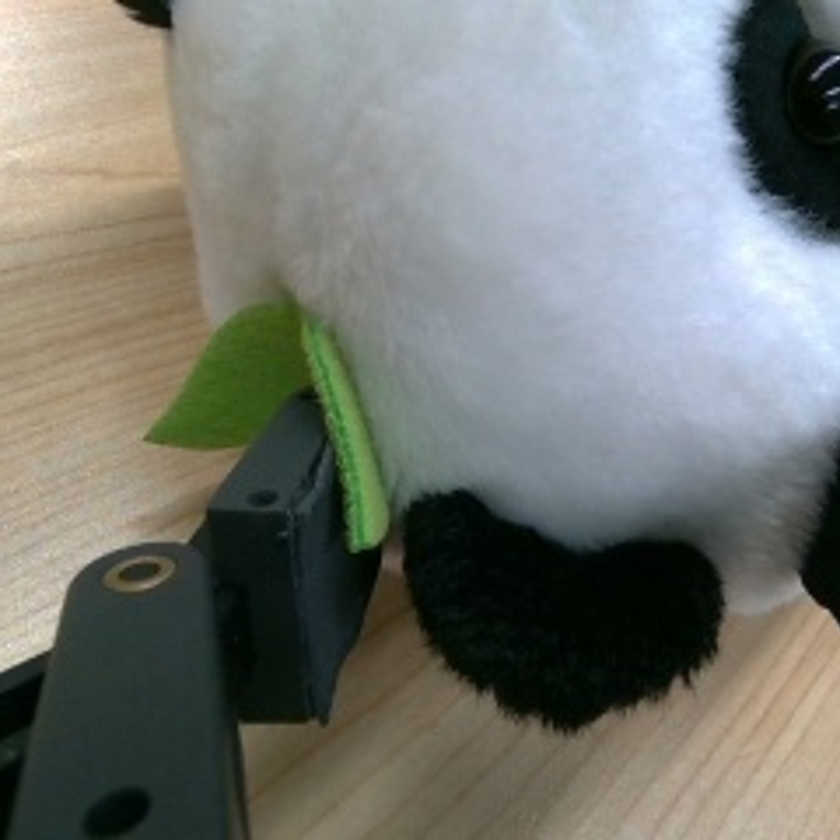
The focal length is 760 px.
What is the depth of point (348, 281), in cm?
9.0
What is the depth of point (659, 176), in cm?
8.2
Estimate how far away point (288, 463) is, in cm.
7.6
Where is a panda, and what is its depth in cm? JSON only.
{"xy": [645, 222], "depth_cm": 8.2}
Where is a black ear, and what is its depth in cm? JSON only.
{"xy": [572, 631], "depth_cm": 8.7}
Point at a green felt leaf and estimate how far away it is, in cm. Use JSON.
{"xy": [250, 376], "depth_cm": 9.8}
